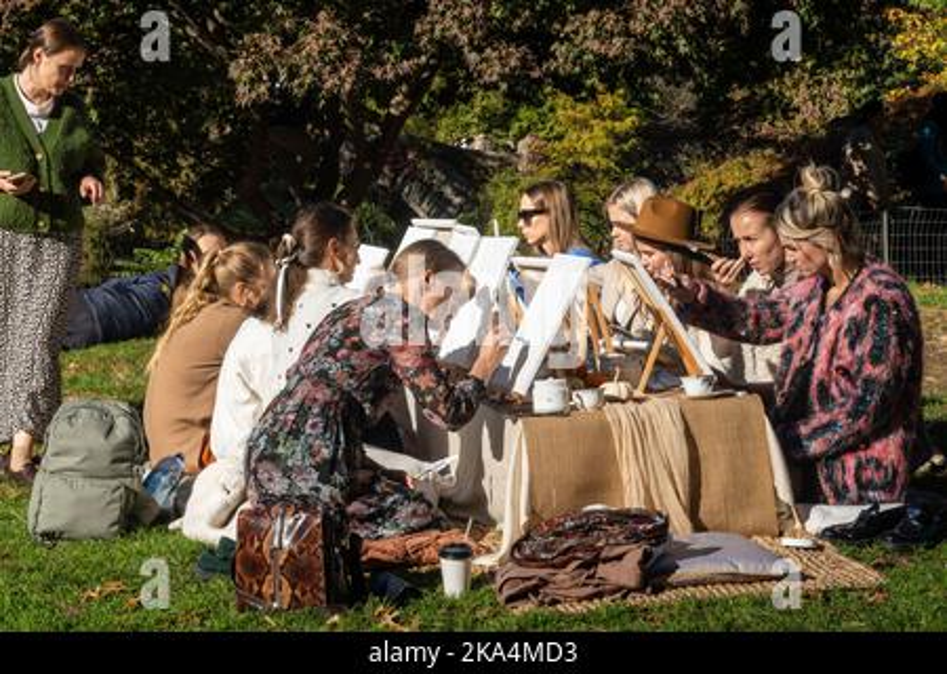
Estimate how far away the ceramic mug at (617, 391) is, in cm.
707.4
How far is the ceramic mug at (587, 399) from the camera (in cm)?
683.6
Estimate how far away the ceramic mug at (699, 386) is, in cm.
697.3
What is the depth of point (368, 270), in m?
9.438
